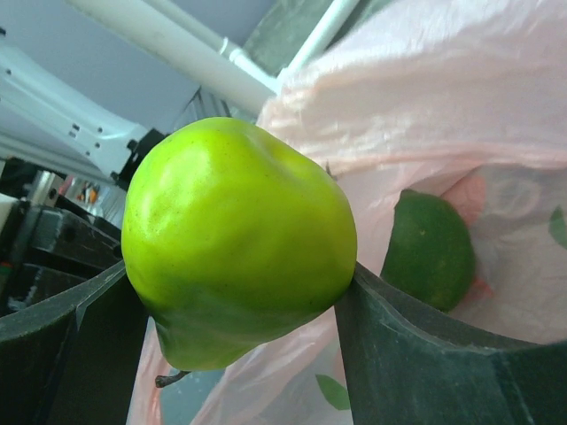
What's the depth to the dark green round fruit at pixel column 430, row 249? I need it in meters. It's roughly 0.256 meters from the lens.
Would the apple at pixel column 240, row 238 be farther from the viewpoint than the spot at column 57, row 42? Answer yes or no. No
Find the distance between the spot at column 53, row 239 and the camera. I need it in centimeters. The camera is 18.1 centimeters from the spot at column 53, row 239.
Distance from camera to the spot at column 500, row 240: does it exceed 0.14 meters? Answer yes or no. Yes
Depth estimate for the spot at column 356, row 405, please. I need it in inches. Depth: 4.5 inches.
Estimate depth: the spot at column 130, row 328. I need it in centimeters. About 11.5 centimeters from the camera.
